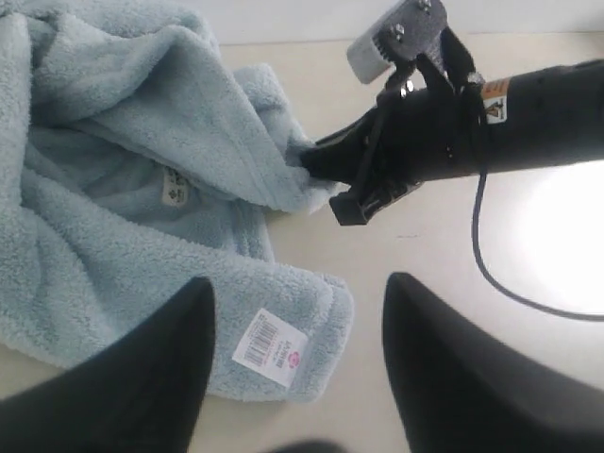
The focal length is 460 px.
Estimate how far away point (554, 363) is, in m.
0.40
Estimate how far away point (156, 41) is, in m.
0.26
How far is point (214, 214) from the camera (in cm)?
31.1
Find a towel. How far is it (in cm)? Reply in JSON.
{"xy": [147, 156], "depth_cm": 28.6}
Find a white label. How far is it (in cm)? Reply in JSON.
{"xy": [271, 346], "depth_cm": 25.7}
